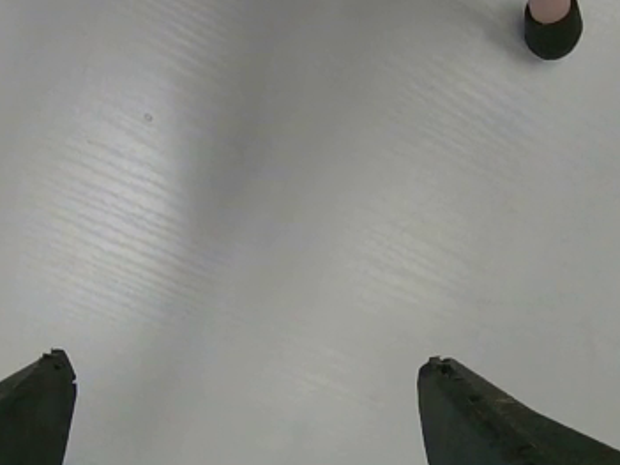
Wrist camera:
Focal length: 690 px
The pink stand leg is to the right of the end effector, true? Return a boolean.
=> true
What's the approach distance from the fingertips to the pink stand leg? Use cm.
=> 14.8 cm
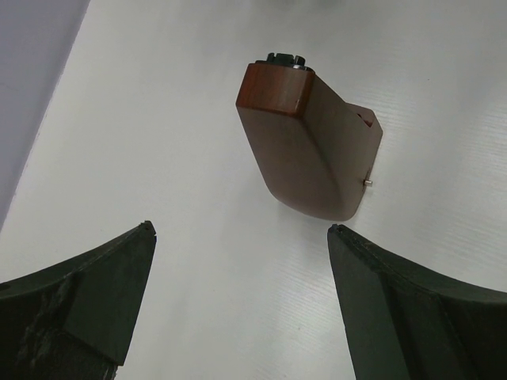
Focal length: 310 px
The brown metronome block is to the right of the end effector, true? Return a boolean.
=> true
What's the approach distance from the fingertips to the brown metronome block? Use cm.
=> 5.2 cm
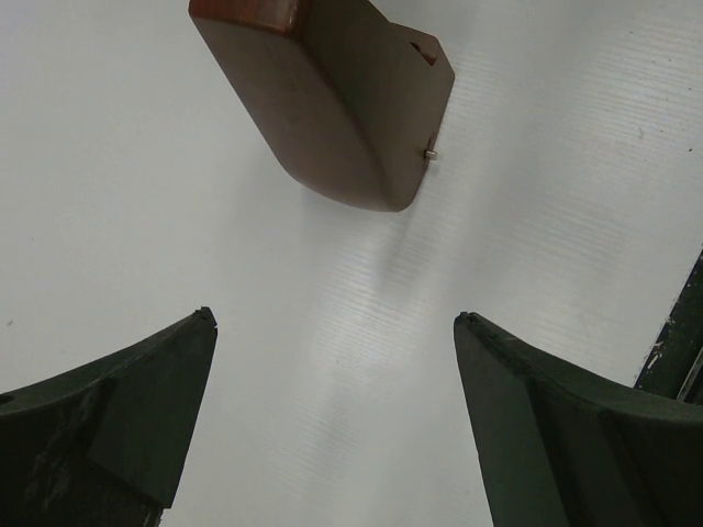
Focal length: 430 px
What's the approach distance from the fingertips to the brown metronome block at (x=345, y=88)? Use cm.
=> 6.7 cm
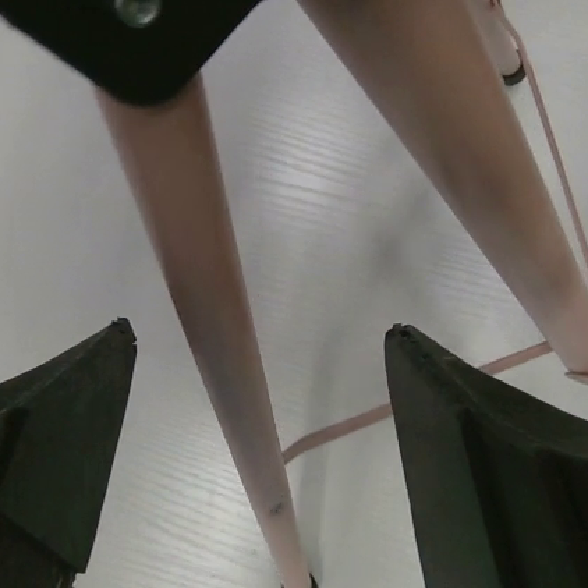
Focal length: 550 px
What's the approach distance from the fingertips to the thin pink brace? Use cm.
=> 4.5 cm
